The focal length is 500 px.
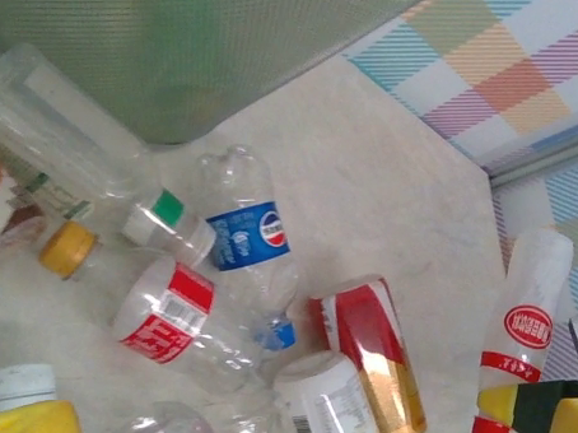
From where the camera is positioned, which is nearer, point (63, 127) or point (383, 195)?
point (63, 127)

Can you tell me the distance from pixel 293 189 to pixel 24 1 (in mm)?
278

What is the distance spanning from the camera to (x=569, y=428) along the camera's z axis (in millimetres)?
83

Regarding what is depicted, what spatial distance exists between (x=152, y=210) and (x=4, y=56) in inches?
4.65

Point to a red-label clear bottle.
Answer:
(172, 313)

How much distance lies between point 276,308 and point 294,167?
18.0 cm

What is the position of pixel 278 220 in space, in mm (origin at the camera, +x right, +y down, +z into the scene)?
(-8, 4, 383)

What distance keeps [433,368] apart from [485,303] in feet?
0.673

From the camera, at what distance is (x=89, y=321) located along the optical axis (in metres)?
0.315

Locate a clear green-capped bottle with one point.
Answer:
(51, 141)

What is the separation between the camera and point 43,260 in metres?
0.278

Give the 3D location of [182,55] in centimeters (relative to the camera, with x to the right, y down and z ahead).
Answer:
(-5.8, -8.8, 27.9)

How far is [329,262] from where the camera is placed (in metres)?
0.500

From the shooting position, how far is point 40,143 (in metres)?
0.279

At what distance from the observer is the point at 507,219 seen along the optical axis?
927mm

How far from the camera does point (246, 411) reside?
36.9cm

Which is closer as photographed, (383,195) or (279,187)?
(279,187)

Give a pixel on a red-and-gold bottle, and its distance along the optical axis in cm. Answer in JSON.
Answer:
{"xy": [376, 364], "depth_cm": 40.1}

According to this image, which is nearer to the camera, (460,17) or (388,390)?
(388,390)

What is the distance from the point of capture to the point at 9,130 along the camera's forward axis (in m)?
0.272

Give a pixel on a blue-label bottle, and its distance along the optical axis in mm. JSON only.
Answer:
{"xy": [248, 231], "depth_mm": 362}
